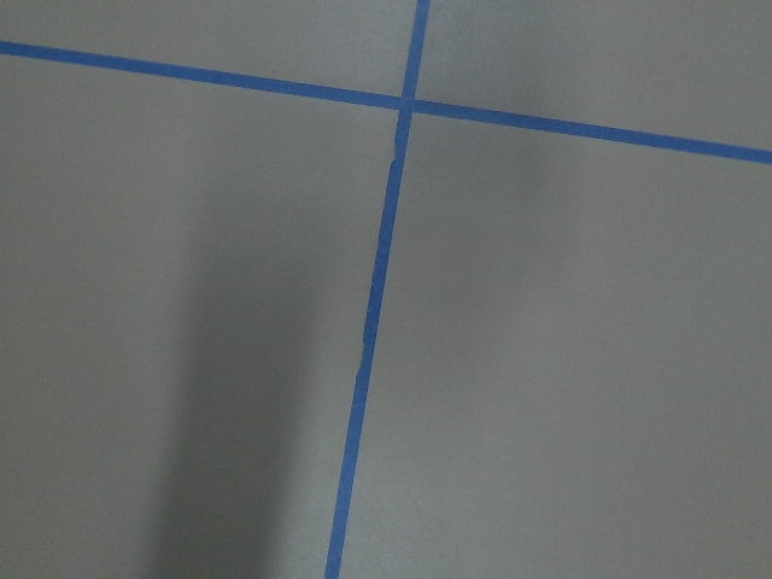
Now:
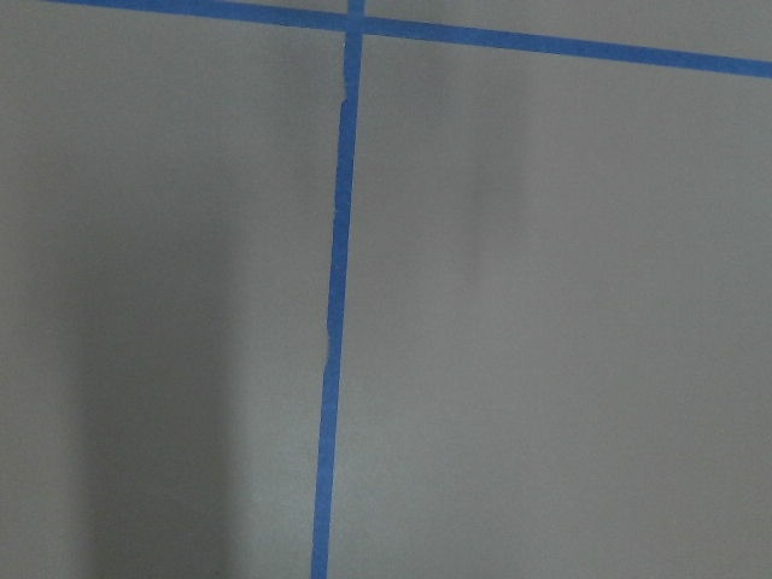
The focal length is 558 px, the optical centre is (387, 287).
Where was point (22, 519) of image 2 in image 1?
[103, 470]
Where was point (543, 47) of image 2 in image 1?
[557, 128]
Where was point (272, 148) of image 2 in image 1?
[334, 193]
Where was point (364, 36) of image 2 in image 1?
[413, 114]
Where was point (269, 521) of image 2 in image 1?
[299, 500]
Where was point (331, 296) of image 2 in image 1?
[368, 313]
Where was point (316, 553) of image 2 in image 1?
[335, 534]
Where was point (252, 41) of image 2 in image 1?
[328, 114]
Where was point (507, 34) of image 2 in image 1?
[527, 117]
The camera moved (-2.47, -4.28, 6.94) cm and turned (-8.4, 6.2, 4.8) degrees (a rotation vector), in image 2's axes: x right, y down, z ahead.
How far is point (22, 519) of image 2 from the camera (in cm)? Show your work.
In image 1: (103, 470)
Lens distortion: small
Corrected for the turn = (103, 470) rotated by (8.4, -6.2, -4.8) degrees = (50, 417)
Disparity in y = 417 - 519 = -102 px
Pixels from centre = 417 - 287 = 130 px
Depth = (focal length * move down - pixels from centre * move ahead) / disparity = (558 * (-4.28) - 130 * 6.94) / (-102) = (-2388.24 - 902.2) / (-102) = -3290.44 / (-102) = 32.3 cm
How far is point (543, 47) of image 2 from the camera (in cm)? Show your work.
In image 1: (557, 128)
Lens distortion: small
Corrected for the turn = (557, 128) rotated by (8.4, -6.2, -4.8) degrees = (483, 29)
Disparity in x = 483 - 543 = -60 px
Pixels from centre = 483 - 387 = 96 px
Depth = (focal length * move right - pixels from centre * move ahead) / disparity = (558 * (-2.47) - 96 * 6.94) / (-60) = (-1378.26 - 666.24) / (-60) = -2044.5 / (-60) = 34.1 cm
